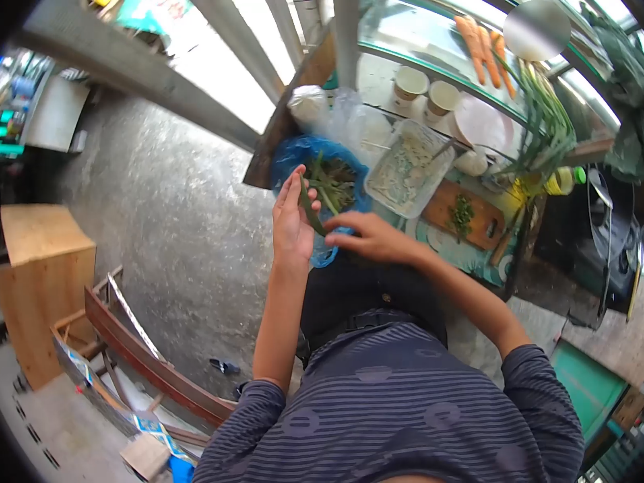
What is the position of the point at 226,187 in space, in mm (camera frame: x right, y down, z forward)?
(-600, -333, 1438)

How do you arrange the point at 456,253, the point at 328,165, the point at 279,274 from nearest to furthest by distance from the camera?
the point at 279,274
the point at 328,165
the point at 456,253

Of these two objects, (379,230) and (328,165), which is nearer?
(379,230)

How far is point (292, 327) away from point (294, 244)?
12.0 cm

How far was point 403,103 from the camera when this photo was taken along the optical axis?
0.491 meters

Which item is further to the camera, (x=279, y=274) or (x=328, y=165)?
(x=328, y=165)

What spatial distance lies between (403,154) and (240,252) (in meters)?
1.208

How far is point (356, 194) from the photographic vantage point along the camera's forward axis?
1.658ft

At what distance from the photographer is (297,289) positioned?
330 mm

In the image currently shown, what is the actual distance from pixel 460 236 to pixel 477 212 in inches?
3.15

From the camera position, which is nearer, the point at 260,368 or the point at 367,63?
the point at 260,368

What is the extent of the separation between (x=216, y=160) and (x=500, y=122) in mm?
1546

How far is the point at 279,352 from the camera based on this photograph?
334mm

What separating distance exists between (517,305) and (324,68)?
6.581 feet

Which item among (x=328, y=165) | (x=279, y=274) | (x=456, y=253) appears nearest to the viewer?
(x=279, y=274)

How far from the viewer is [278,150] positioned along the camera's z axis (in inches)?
18.44

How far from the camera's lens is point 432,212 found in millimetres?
551

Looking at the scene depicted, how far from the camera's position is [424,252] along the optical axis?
12.05 inches

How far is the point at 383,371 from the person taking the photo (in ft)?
0.713

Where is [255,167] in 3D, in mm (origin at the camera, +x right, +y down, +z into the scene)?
(-123, -135, 432)

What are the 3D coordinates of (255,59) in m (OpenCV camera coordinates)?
(-0.117, -0.300, 0.320)

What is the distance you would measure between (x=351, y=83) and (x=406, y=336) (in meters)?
0.478

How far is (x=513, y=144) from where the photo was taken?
0.473m
